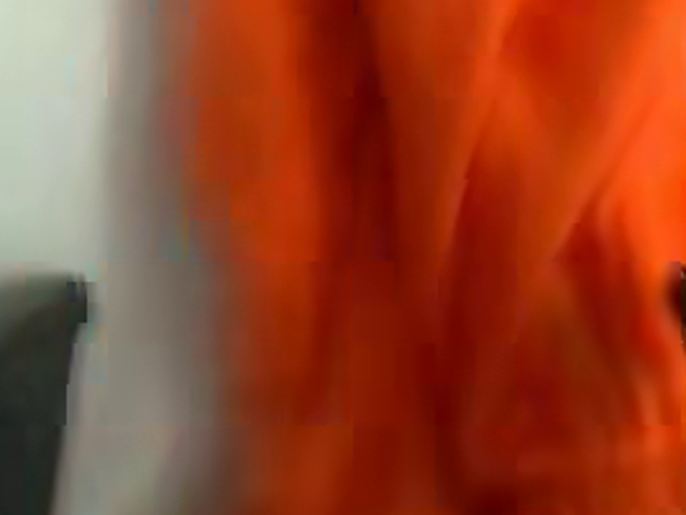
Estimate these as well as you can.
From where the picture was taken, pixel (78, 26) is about 9.7 centimeters away.
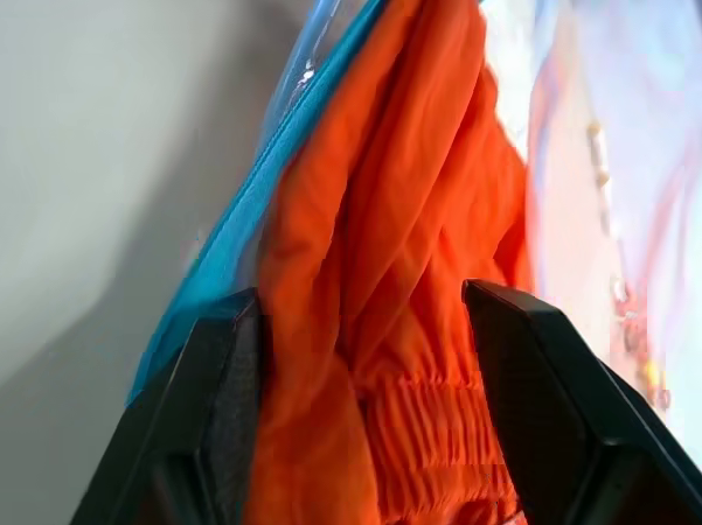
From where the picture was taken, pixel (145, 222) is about 9.9 centimeters away.
